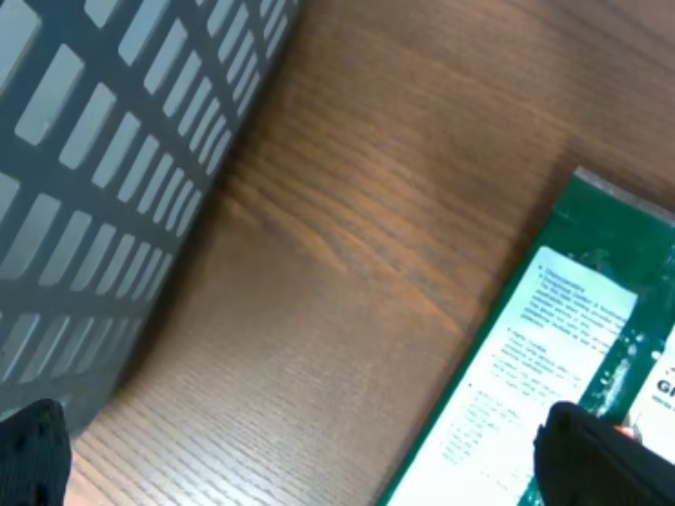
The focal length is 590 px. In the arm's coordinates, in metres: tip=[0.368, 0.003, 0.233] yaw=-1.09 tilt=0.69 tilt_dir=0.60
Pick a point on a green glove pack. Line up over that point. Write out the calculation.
Green glove pack: pixel (650, 326)
Going straight down, the gripper lands at: (337, 387)
Gap right in the image ≈ 0.150 m
Gap up in the image ≈ 0.031 m
Image right, in the arm's axes = (cos(yaw), sin(yaw)) = (cos(-1.09), sin(-1.09)) = (0.462, -0.887)
Image up, in the arm's axes = (-sin(yaw), cos(yaw)) = (0.887, 0.462)
Move = gap right × image right + gap up × image up = 0.150 × (0.462, -0.887) + 0.031 × (0.887, 0.462) = (0.097, -0.119) m
New position = tip + move = (0.368, 0.003) + (0.097, -0.119) = (0.465, -0.116) m
Distance to move = √(0.097² + (-0.119)²) = 0.154 m
Lined up before the move (within 0.02 m)? 0.154 ≥ 0.02, so no
